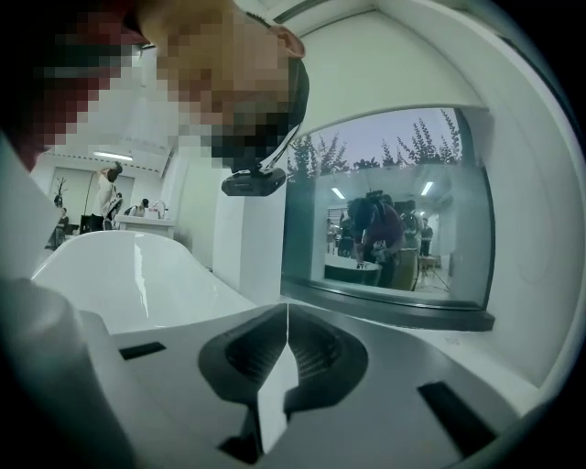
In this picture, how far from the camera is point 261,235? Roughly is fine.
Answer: It's 48 cm away.
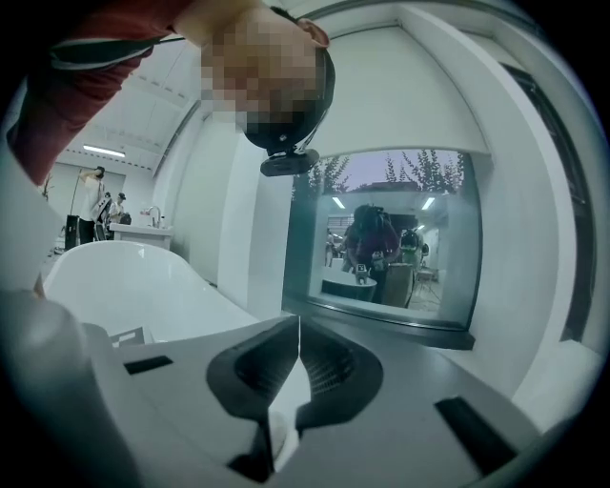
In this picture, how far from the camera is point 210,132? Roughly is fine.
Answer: It's 123 cm away.
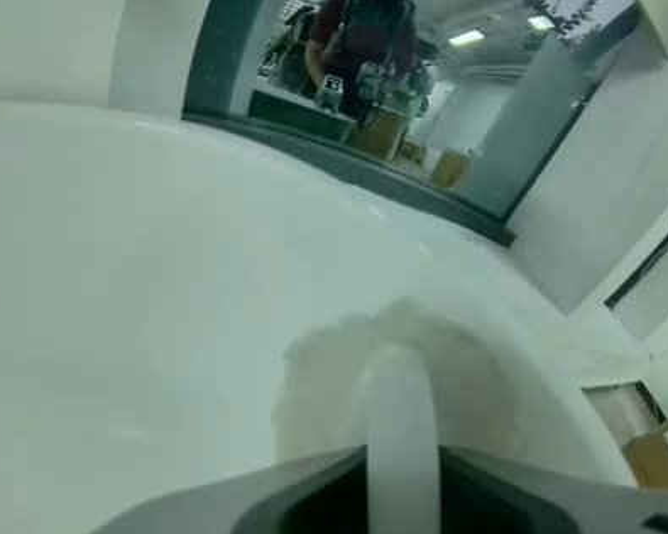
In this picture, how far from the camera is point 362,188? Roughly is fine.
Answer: It's 57 cm away.
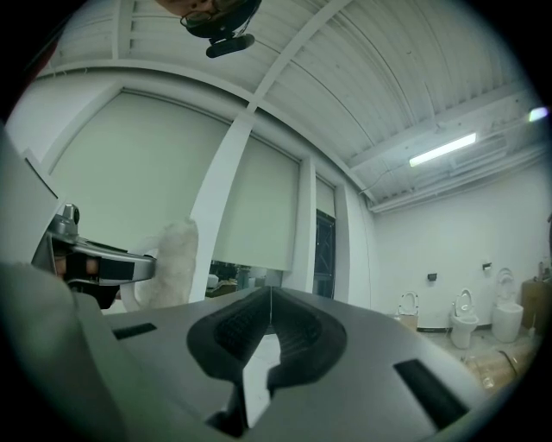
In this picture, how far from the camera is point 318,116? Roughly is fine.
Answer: It's 135 cm away.
